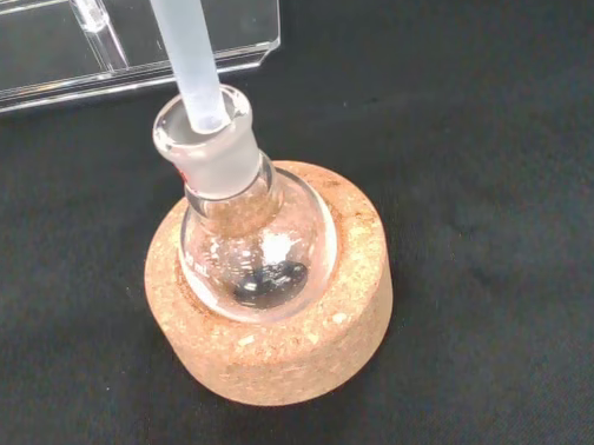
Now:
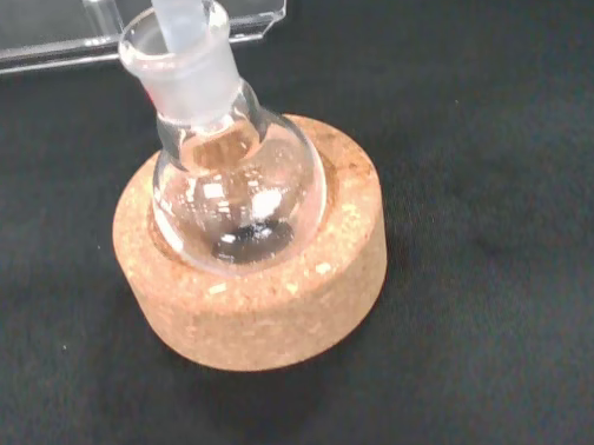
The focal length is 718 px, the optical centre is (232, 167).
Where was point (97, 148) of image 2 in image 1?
[114, 188]
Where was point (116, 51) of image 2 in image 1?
[121, 84]
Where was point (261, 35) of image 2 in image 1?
[257, 64]
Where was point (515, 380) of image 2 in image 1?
[512, 403]
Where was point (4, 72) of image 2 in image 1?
[15, 109]
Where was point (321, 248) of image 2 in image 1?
[336, 298]
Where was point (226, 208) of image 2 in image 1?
[248, 266]
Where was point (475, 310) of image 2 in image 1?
[474, 338]
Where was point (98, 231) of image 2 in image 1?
[125, 272]
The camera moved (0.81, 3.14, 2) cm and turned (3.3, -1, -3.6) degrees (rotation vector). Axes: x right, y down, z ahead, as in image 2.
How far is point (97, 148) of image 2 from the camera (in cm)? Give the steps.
Same point in image 1: (114, 188)
Lens distortion: small
Corrected for the turn = (114, 188) rotated by (-3.3, 1, 3.6) degrees = (124, 222)
Parallax in y = 222 - 148 = 74 px
Pixels from centre = 222 - 167 = 55 px
Depth = (focal length × move down - pixels from centre × move ahead) / parallax = (718 × 3.14 - 55 × 2) / 74 = (2254.52 - 110) / 74 = 2144.52 / 74 = 29.0 cm
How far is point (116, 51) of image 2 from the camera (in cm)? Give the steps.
Same point in image 1: (121, 84)
Lens distortion: small
Corrected for the turn = (121, 84) rotated by (-3.3, 1, 3.6) degrees = (138, 119)
Parallax in y = 119 - 51 = 68 px
Pixels from centre = 119 - 167 = -48 px
Depth = (focal length × move down - pixels from centre × move ahead) / parallax = (718 × 3.14 - (-48) × 2) / 68 = (2254.52 - (-96)) / 68 = 2350.52 / 68 = 34.6 cm
